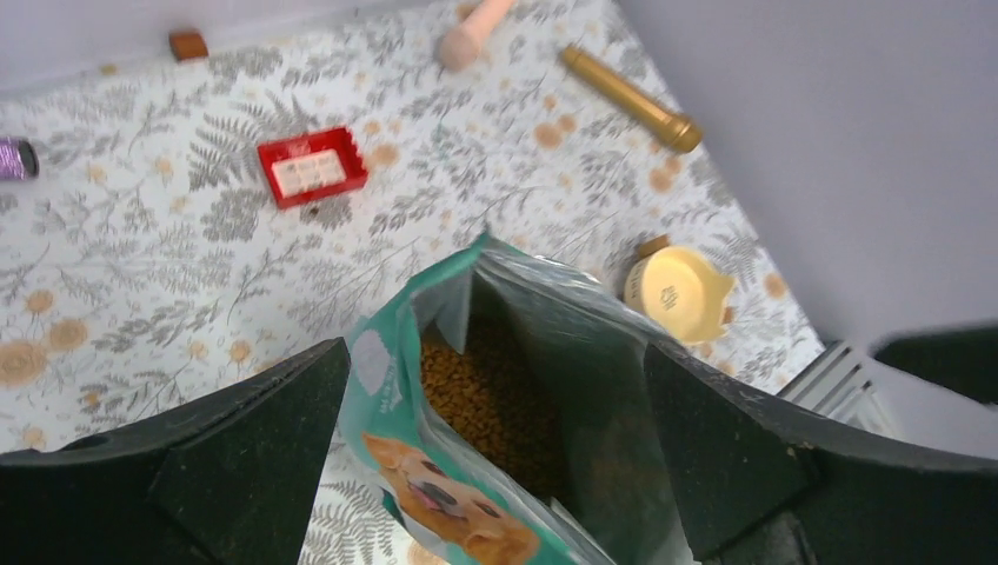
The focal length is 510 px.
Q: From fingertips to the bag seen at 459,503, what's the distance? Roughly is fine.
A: about 17 cm
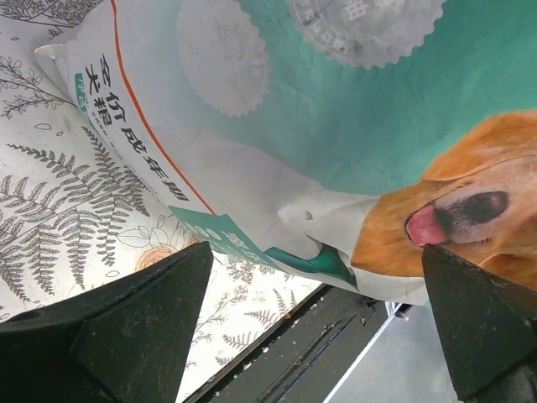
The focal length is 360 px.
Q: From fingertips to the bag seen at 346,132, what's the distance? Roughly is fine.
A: about 5 cm
